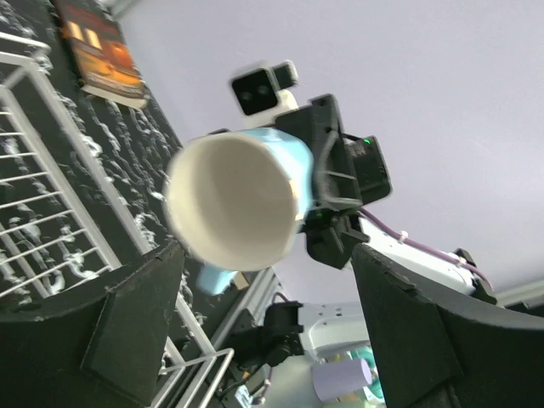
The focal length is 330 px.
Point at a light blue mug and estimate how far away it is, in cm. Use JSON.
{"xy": [239, 195], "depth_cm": 20.2}
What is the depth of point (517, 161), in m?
0.69
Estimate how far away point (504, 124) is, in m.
0.68
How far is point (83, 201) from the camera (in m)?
0.47
